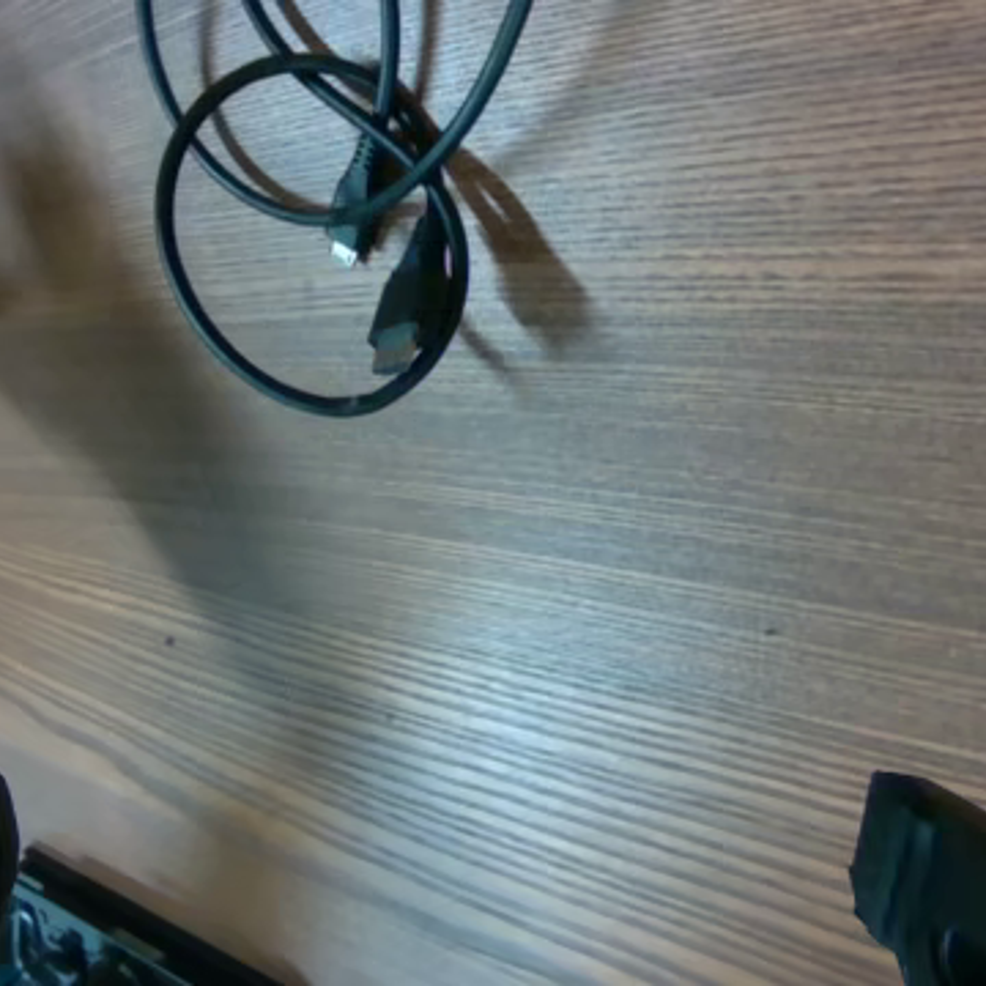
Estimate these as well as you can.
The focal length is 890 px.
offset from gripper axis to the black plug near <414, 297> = left 1.1 centimetres, up 1.9 centimetres
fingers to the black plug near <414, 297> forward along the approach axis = 16.9 centimetres
